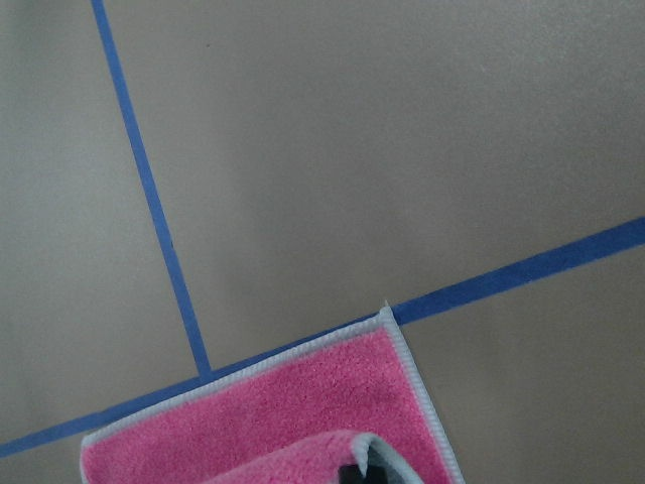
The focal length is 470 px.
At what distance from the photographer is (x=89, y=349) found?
324 mm

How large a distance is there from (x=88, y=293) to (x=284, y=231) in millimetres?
165

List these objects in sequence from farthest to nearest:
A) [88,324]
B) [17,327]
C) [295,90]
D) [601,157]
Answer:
[17,327], [88,324], [295,90], [601,157]

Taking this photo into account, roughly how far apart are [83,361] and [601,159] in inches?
13.20

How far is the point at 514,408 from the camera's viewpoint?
0.20m

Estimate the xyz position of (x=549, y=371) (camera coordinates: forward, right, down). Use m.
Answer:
(0.197, 0.096, 0.056)

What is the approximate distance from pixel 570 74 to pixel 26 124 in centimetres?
37.7

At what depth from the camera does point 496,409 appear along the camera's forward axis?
0.21m

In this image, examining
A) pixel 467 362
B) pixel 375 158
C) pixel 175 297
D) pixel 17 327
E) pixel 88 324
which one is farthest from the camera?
pixel 17 327

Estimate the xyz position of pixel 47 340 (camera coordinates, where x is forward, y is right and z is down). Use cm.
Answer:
(34.4, -20.4, 7.4)

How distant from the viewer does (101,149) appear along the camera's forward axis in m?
0.32

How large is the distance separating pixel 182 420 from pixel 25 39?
0.32 meters

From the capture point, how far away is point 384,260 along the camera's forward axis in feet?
0.76

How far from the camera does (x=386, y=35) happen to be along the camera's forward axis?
23.4 centimetres

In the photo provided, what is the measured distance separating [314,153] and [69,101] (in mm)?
211

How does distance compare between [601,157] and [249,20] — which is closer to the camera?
[601,157]

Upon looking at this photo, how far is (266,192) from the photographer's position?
26.3 centimetres

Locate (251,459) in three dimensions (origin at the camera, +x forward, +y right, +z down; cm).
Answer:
(26.0, -4.0, 12.2)

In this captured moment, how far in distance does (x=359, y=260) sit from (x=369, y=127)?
0.223 ft

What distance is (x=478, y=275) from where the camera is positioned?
211 mm

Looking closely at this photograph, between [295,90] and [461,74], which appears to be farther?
[295,90]

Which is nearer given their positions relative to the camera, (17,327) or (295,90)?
(295,90)

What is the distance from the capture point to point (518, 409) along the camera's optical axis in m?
0.20
